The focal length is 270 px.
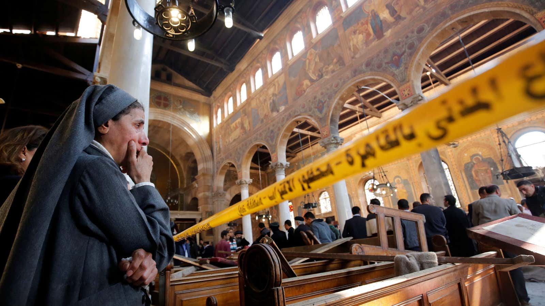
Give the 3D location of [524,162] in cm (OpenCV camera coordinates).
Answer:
(931, 35, 992)

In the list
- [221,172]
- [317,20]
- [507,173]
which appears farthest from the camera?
[221,172]

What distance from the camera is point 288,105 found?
1014cm

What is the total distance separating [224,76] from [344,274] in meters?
14.0

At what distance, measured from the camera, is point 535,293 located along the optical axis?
11.4ft

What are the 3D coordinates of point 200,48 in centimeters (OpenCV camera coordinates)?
(-344, -501, 1290)

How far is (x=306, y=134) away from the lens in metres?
14.1

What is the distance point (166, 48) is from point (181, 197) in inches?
334

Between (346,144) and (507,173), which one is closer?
(346,144)

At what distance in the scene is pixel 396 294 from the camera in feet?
4.34

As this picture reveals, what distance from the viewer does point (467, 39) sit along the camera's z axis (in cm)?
887

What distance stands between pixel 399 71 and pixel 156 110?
445 inches

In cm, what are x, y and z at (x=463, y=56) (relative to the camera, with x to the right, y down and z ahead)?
(693, -350, 977)

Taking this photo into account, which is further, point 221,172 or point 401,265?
point 221,172

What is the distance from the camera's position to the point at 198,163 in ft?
48.1

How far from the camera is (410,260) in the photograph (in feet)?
5.83

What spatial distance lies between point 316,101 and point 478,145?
7.39m

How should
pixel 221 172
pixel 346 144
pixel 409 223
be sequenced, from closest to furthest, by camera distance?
pixel 346 144, pixel 409 223, pixel 221 172

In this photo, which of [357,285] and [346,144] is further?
[357,285]

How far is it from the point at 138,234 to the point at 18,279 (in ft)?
0.86

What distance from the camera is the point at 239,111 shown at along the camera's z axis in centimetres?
1294

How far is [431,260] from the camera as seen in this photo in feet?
5.96

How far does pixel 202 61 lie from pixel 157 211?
48.1ft
